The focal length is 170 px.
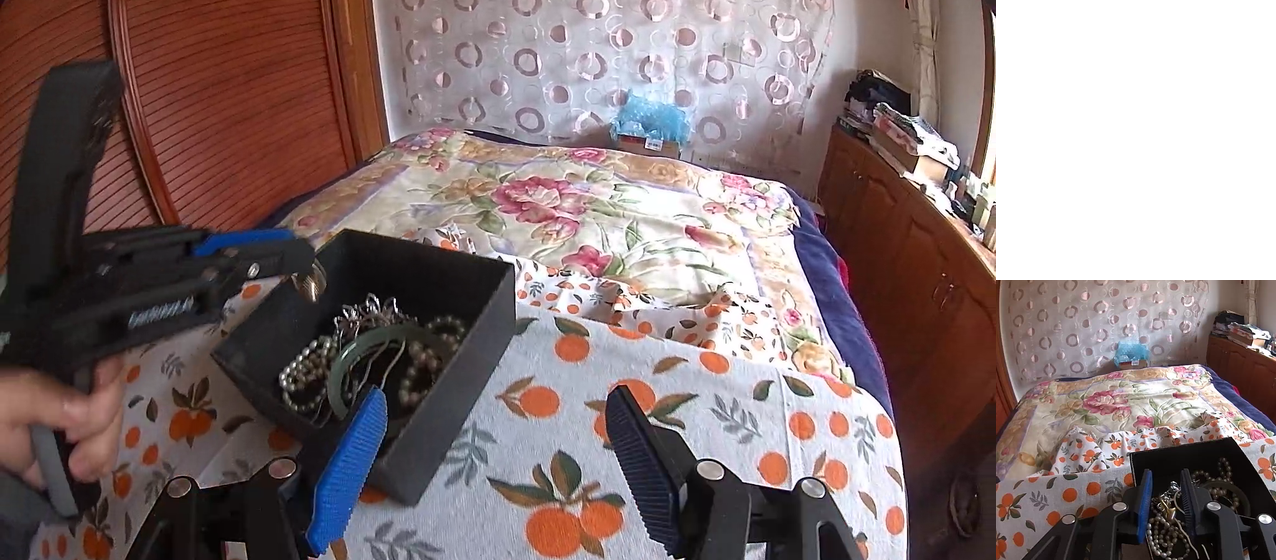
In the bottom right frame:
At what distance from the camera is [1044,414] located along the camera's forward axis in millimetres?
873

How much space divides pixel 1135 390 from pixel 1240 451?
0.910 m

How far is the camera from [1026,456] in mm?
589

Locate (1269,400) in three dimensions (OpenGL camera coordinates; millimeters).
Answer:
(1131, 193, -1124)

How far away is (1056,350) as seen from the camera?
5.323ft

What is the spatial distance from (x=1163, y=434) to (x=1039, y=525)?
0.566m

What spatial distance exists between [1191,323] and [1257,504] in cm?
203.7

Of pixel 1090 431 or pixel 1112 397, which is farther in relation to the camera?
pixel 1112 397

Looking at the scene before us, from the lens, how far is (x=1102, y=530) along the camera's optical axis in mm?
62

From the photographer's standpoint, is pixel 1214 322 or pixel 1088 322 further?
pixel 1214 322

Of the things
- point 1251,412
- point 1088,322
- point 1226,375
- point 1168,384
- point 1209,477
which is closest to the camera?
point 1209,477

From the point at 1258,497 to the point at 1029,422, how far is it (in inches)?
37.72

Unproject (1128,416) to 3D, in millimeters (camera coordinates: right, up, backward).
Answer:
(-36, 16, -812)

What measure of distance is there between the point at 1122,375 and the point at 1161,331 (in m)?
0.931

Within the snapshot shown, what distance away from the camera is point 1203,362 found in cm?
199.9

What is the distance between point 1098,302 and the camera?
1423mm

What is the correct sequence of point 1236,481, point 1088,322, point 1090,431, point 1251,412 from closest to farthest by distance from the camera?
point 1236,481
point 1090,431
point 1251,412
point 1088,322

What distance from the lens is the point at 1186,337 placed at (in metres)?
1.772

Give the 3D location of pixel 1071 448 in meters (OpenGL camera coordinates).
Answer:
(-0.220, -0.090, -0.536)

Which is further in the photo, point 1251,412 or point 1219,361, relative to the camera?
point 1219,361

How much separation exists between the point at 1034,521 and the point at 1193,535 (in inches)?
8.20

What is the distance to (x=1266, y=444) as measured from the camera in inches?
9.23

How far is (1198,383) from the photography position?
1.103 m
